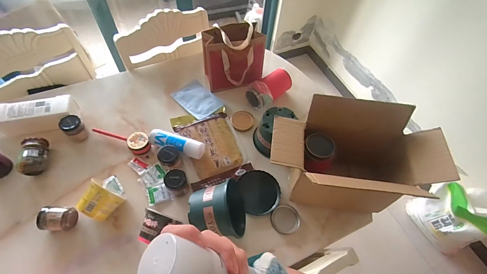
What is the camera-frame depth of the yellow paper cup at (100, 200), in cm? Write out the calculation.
Edges: (90, 180), (124, 201)
Physical span parallel to the image plane ≈ 10.3 cm
Span in the image = sqrt((124 - 90)^2 + (201 - 180)^2) = 40 px
Focal length ≈ 260 px
Distance from the camera = focal length * physical span / span in the image = 260 * 10.3 / 40 = 67.0 cm
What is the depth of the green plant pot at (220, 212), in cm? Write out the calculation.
Edges: (229, 178), (229, 236)
Physical span parallel to the image plane ≈ 14.6 cm
Span in the image = 236 - 178 = 58 px
Distance from the camera = focal length * physical span / span in the image = 260 * 14.6 / 58 = 65.4 cm
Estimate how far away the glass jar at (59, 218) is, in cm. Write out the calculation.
Edges: (36, 218), (78, 220)
Physical span parallel to the image plane ≈ 10.5 cm
Span in the image = sqrt((78 - 36)^2 + (220 - 218)^2) = 42 px
Distance from the camera = focal length * physical span / span in the image = 260 * 10.5 / 42 = 65.0 cm
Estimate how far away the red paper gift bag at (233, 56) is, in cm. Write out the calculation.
Edges: (233, 23), (233, 88)
Physical span parallel to the image plane ≈ 22.5 cm
Span in the image = 88 - 23 = 65 px
Distance from the camera = focal length * physical span / span in the image = 260 * 22.5 / 65 = 90.0 cm
